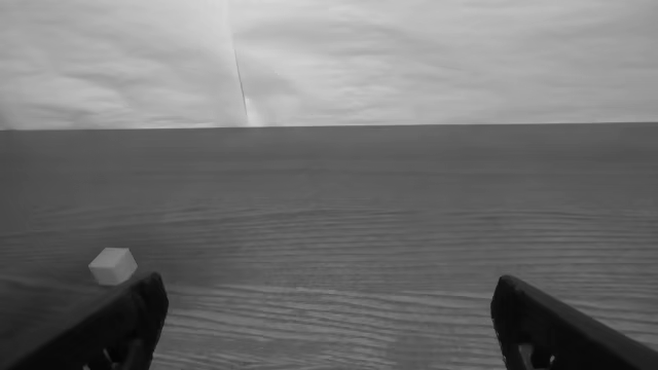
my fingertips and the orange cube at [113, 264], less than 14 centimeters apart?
nope
